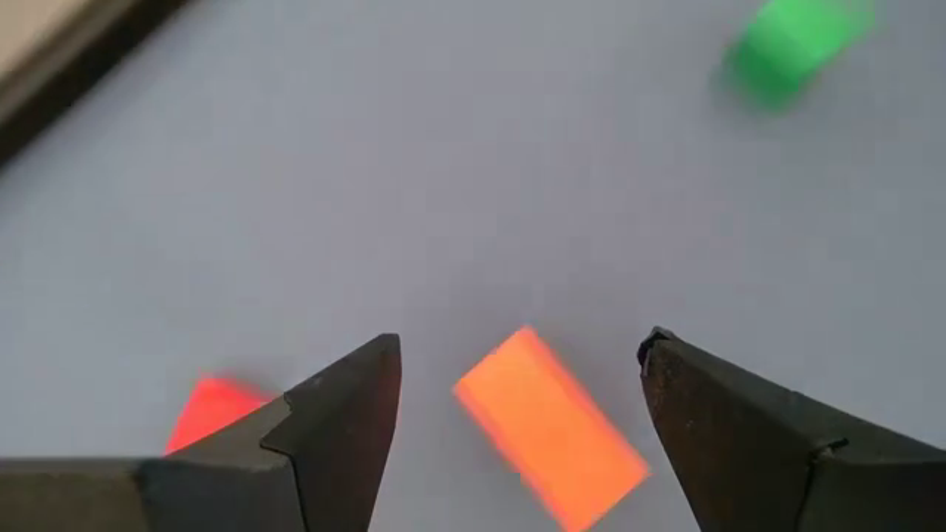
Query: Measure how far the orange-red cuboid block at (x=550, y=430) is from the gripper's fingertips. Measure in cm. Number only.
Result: 5.6
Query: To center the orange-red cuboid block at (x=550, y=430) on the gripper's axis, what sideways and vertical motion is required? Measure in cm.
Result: right: 1.3, then down: 4.5
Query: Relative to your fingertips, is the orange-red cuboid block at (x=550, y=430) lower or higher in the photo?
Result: lower
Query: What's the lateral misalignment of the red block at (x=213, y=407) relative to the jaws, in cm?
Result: left: 10.8
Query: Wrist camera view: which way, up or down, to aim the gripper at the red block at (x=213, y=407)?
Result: down
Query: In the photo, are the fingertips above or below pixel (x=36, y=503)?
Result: above
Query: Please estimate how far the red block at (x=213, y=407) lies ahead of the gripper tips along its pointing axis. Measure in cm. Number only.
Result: 5.2
